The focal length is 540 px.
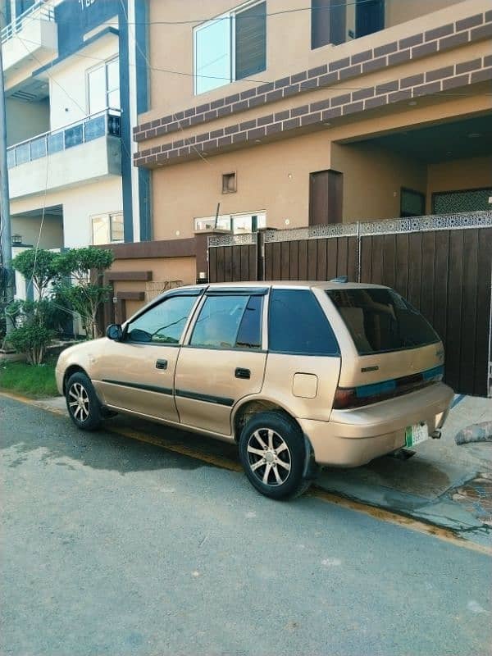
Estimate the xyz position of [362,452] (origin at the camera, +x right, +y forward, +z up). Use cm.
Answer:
(82, 381, -88)

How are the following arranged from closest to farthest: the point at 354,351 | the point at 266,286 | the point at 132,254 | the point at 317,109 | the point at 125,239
1. the point at 354,351
2. the point at 266,286
3. the point at 317,109
4. the point at 132,254
5. the point at 125,239

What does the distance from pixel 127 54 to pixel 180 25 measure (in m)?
1.96

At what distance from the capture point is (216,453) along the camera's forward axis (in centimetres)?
538

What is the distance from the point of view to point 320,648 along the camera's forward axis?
8.38ft

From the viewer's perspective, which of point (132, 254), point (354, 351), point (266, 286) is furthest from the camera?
point (132, 254)

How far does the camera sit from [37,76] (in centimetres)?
1731

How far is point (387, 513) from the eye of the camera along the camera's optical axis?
13.3 ft

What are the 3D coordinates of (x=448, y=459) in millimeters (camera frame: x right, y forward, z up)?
(1925, 5121, -1248)

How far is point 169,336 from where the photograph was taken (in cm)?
524

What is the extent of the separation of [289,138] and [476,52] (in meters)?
3.78

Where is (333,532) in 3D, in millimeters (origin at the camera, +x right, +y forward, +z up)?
(604, 3736, -1416)

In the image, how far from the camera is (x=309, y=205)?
10508 mm

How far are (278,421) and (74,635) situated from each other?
6.54 ft

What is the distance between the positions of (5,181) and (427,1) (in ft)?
31.1

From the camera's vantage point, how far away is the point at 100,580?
311 cm

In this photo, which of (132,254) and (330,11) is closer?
(330,11)

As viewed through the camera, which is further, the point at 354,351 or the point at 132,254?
the point at 132,254

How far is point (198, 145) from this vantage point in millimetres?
11930

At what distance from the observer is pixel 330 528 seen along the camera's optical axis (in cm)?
380

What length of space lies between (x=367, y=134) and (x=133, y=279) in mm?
5698

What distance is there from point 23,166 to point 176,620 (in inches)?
682

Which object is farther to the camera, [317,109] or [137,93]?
[137,93]
